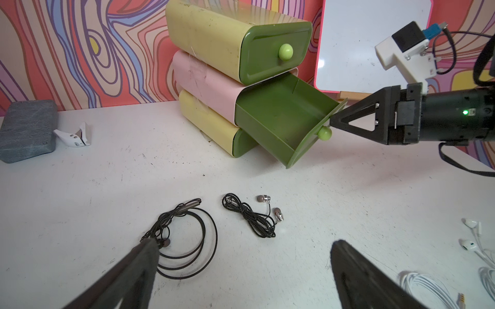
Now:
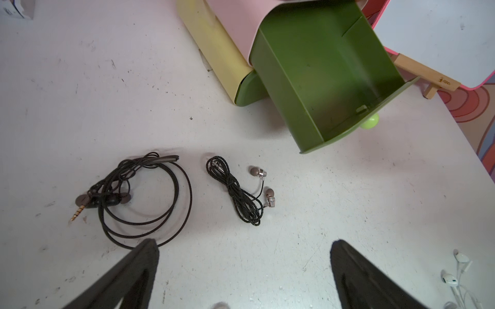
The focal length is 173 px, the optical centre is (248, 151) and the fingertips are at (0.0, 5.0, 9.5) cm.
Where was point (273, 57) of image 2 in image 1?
[249, 115]
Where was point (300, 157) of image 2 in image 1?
[294, 179]
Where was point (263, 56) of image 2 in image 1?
[243, 118]
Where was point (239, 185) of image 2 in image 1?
[251, 209]
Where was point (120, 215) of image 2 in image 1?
[165, 255]
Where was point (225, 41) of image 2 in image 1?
[217, 118]
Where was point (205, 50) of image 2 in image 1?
[204, 129]
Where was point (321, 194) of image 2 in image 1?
[320, 202]
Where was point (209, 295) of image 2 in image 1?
[248, 308]
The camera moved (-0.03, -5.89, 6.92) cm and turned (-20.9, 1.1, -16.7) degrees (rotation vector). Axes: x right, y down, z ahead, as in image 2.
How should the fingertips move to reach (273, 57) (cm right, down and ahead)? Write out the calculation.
Match in image 1: (249, 115)
Lens distortion: small, but non-square pixels can throw off triangulation
Estimated depth ≈ 16.8 cm
Right of the camera ≈ 2.5 cm
Down from the camera ≈ -8.5 cm
Offset = (right, down, depth) - fingertips = (2.5, -8.5, 16.8) - (0.0, 5.0, 9.5) = (2.5, -13.5, 7.3) cm
Between the fingers? no
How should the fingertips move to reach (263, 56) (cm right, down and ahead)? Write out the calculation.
Match in image 1: (243, 118)
Lens distortion: small, but non-square pixels can throw off triangulation
Estimated depth ≈ 17.9 cm
Right of the camera ≈ 1.5 cm
Down from the camera ≈ -9.2 cm
Offset = (right, down, depth) - fingertips = (1.5, -9.2, 17.9) - (0.0, 5.0, 9.5) = (1.5, -14.2, 8.4) cm
Between the fingers? no
